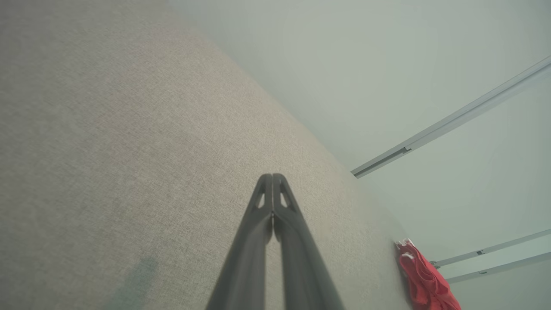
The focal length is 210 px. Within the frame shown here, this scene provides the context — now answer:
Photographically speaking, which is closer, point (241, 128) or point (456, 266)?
point (241, 128)

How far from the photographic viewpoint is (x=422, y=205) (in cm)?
106.0

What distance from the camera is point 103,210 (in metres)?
0.155

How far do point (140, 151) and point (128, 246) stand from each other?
0.271ft

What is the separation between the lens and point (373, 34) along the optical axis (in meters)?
0.641

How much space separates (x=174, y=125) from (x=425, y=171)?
3.446 feet

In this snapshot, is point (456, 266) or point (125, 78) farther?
point (456, 266)

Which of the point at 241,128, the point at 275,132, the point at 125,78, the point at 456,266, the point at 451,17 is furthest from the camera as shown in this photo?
the point at 456,266

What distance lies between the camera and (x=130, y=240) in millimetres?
159

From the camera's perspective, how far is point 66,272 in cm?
12.9

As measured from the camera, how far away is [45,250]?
0.415 feet

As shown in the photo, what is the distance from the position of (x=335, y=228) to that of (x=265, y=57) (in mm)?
623

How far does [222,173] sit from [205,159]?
2.4 cm

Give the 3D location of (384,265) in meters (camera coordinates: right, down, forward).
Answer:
(0.214, 0.200, 0.409)

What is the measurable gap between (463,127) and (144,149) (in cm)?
103.3

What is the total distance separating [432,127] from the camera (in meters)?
0.799

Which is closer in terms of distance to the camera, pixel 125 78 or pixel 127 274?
pixel 127 274

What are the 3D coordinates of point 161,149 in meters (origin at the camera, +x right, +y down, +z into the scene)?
(-0.112, -0.015, 0.207)

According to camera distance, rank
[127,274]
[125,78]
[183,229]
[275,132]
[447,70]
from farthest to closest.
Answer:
[447,70], [275,132], [125,78], [183,229], [127,274]

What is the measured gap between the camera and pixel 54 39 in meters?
0.188

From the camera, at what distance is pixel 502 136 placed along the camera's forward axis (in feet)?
2.551

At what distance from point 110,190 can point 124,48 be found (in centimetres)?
18.0

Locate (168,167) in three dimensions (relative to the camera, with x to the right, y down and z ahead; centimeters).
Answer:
(-10.2, 0.3, 20.3)
